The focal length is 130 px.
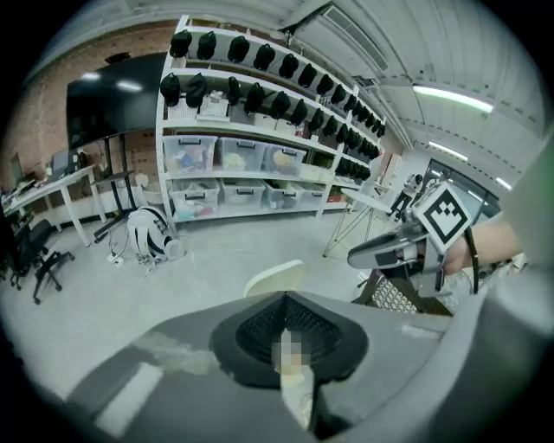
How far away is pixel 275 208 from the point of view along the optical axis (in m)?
1.51

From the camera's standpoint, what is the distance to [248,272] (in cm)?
97.6

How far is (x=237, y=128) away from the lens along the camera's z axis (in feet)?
3.00

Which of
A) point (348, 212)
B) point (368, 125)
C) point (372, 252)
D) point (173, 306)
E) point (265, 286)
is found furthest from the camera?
point (348, 212)

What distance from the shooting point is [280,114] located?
96.0cm

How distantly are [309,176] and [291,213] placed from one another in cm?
66.7

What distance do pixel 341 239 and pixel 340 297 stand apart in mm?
861

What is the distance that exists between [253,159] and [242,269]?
3.257ft

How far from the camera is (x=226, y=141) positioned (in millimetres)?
925

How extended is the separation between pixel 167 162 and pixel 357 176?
2.49 metres

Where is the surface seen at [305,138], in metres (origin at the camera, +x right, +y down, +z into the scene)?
(0.299, -1.032, 1.360)

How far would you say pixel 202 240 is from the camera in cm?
113.2

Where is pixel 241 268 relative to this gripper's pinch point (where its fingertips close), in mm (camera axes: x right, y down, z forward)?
(-315, 284, 878)

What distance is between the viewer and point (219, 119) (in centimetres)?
79.6

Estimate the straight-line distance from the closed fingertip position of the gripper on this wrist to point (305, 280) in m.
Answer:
1.00

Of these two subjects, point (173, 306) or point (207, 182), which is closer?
point (173, 306)

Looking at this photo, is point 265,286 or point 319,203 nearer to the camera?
point 265,286

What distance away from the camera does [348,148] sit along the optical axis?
162.9cm

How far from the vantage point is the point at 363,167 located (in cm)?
186.5

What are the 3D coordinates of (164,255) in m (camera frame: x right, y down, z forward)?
(-0.902, 0.230, 0.811)

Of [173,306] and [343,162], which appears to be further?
[343,162]

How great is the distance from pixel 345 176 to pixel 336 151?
2.326ft

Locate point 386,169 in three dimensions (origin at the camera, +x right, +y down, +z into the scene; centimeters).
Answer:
(340.8, -182.9, 330.1)

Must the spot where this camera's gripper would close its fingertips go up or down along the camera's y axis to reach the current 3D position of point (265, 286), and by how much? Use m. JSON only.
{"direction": "down", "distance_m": 0.087}

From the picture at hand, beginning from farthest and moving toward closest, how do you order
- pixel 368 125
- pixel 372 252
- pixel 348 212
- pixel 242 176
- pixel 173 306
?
pixel 348 212
pixel 368 125
pixel 242 176
pixel 173 306
pixel 372 252

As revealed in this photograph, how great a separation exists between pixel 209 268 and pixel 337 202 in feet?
7.41

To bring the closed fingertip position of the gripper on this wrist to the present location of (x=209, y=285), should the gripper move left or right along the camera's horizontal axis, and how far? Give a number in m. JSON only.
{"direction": "left", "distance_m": 0.496}
